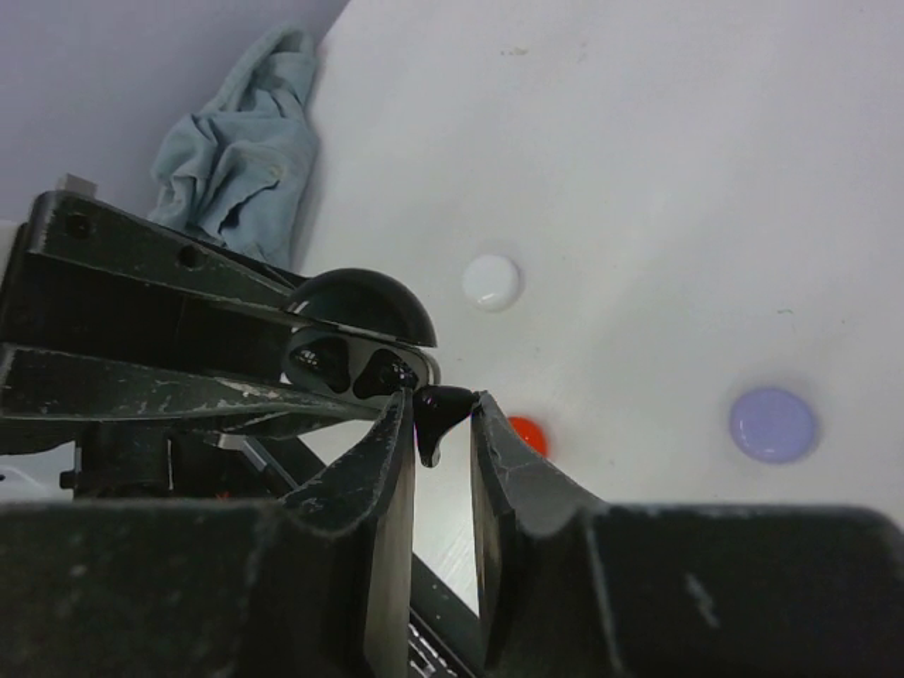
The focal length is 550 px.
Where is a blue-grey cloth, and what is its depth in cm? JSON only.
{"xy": [233, 163], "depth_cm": 59.8}
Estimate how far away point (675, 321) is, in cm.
40.9
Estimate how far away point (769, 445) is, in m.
0.346
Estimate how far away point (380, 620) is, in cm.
6.4
